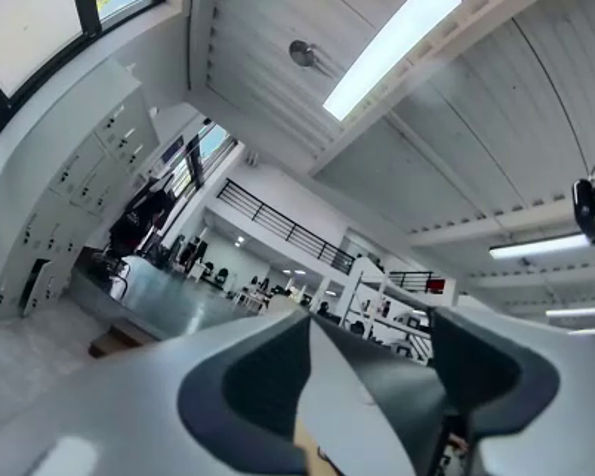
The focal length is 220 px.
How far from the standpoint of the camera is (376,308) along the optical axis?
240.9cm

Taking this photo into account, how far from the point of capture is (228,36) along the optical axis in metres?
1.703

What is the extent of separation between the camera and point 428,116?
1378mm

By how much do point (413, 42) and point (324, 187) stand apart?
2205 millimetres

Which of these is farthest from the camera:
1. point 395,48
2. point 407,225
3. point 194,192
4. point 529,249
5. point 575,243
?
point 194,192

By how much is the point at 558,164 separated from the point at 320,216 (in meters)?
4.251

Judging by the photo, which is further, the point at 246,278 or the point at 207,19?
the point at 246,278

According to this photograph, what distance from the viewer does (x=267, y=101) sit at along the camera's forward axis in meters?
2.261

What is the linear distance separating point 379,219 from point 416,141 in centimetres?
161.5

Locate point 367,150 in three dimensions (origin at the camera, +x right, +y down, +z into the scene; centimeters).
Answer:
(69.5, -91.0, 209.9)

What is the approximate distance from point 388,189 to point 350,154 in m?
0.679

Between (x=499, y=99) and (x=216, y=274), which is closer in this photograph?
(x=499, y=99)

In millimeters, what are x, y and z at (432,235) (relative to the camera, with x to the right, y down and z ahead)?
(1859, 18, 2730)

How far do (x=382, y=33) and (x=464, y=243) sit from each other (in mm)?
2939

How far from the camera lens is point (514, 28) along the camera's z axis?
1.637 feet

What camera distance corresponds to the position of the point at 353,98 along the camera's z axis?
1.298 metres

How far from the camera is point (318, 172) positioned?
112.63 inches

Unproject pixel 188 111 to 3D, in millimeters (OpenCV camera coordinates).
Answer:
(-1632, -1681, 2881)

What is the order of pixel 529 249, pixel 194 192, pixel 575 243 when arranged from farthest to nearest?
pixel 194 192
pixel 529 249
pixel 575 243

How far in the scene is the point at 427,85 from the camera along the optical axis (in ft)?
3.828

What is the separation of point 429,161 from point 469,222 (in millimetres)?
1100

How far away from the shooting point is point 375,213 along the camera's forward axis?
3.122 meters

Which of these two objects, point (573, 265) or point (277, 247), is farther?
point (277, 247)
